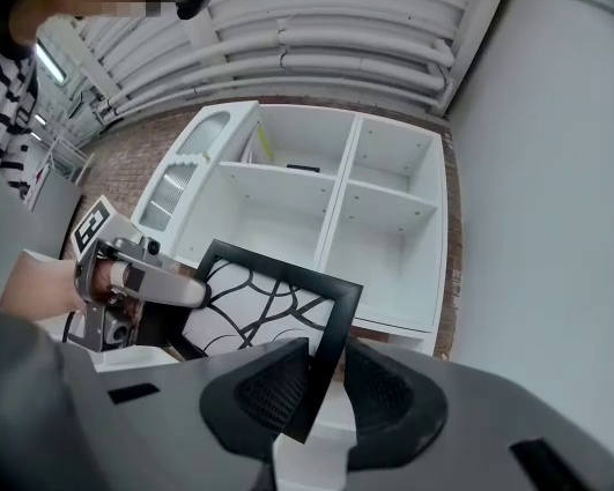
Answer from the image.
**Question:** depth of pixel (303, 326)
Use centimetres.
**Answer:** The camera is 11.7 centimetres from pixel (303, 326).

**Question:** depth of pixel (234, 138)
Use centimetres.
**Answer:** The camera is 55.1 centimetres from pixel (234, 138).

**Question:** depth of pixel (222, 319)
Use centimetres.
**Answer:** The camera is 12.5 centimetres from pixel (222, 319).

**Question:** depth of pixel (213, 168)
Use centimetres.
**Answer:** The camera is 50.9 centimetres from pixel (213, 168).

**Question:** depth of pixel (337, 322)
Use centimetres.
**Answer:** The camera is 11.3 centimetres from pixel (337, 322).

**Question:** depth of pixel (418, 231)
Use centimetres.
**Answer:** The camera is 49.4 centimetres from pixel (418, 231).

